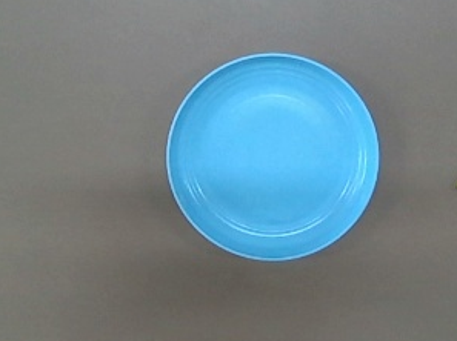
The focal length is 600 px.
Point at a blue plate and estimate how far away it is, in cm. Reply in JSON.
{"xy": [271, 157], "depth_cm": 57.5}
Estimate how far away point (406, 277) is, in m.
0.598
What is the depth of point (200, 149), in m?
0.572
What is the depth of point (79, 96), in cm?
57.5
